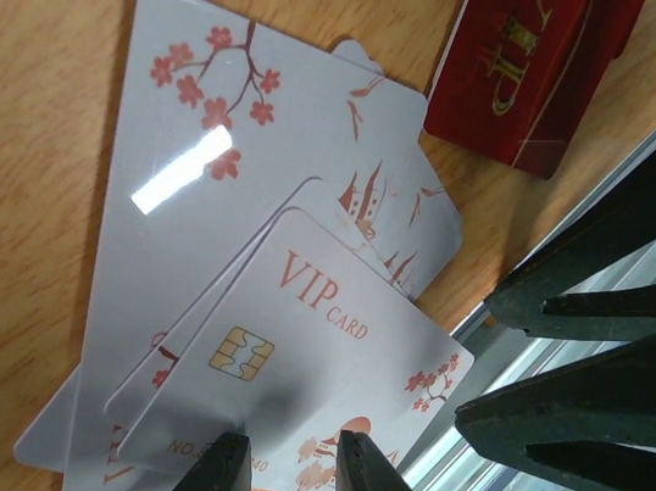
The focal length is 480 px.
Relative to my fingertips, how far to the side is the red card located at x=526, y=61?
A) 47 millimetres to the right B) 47 millimetres to the left
-> A
Give the lateral move that would center the gripper on the white VIP card located at x=311, y=346. I need it in millimeters.
-> 4 millimetres to the right
In the wrist camera image, does the gripper need to move up or down to point straight at the white VIP card located at x=311, y=346?
A) down B) up
-> B
Would the hand remain short of the red card located at x=526, y=61 following a 20 millimetres forward move along its axis?
A) Yes B) No
-> A
How far is the white VIP card located at x=311, y=346 in front of your fingers, counting only the direction they point? I need it in millimeters.
-> 12 millimetres
